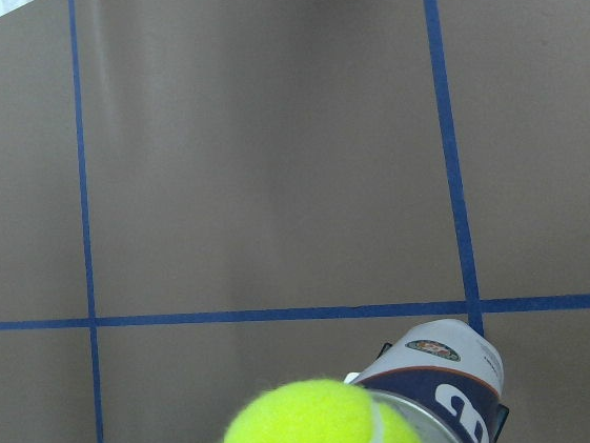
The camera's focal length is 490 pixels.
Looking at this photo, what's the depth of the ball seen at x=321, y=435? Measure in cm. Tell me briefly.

Around 12.7 centimeters.

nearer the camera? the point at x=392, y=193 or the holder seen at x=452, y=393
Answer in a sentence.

The nearer one is the holder seen at x=452, y=393.

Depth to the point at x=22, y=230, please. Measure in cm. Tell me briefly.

59.2 centimeters, roughly.

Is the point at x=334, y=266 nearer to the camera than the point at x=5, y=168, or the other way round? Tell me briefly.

Looks like the point at x=334, y=266.

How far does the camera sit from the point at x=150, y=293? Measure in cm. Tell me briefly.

50.5 centimeters, roughly.

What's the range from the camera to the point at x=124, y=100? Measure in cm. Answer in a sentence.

That's 52.8 centimeters.

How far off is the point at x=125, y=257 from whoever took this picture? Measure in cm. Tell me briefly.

Depth: 52.1 centimeters.

